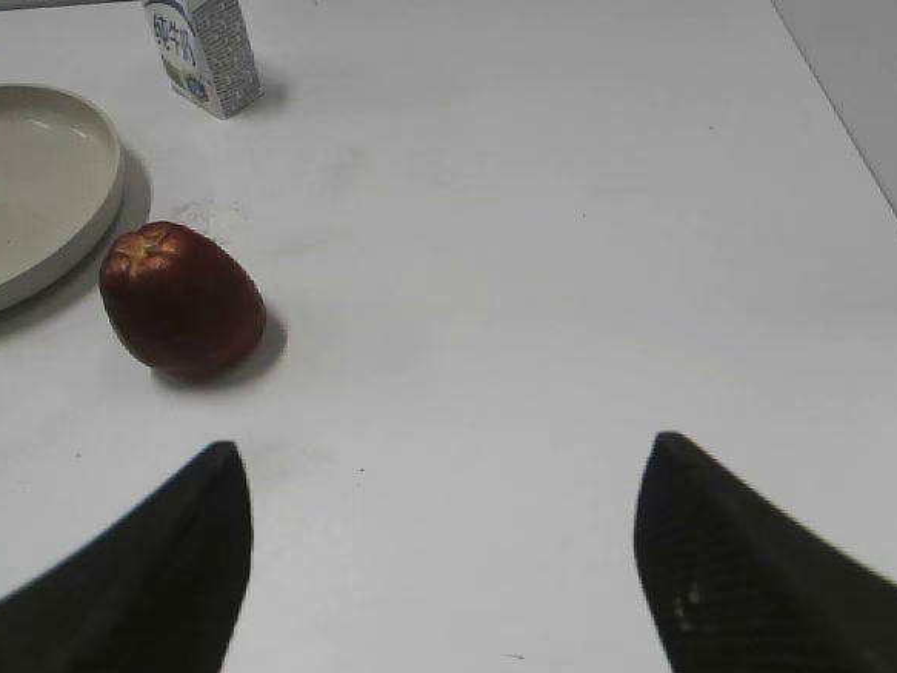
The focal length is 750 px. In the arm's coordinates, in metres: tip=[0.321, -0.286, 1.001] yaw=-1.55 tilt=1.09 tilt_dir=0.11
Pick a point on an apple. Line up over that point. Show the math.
Apple: pixel (183, 301)
Where the gripper would land: below the picture
Offset right in the picture ≈ -0.147 m
Offset up in the picture ≈ 0.186 m
Picture right, in the arm's axes = (cos(yaw), sin(yaw)) = (cos(-1.55), sin(-1.55)) = (0.021, -1.000)
Picture up, in the arm's axes = (-sin(yaw), cos(yaw)) = (1.000, 0.021)
Move = offset right · picture right + offset up · picture up = -0.147 · (0.021, -1.000) + 0.186 · (1.000, 0.021) = (0.183, 0.151) m
New position = tip + move = (0.321, -0.286) + (0.183, 0.151) = (0.504, -0.135) m
Length of the move = √(0.183² + 0.151²) = 0.237 m
Lined up before the move (within 0.02 m)? 0.237 ≥ 0.02, so no
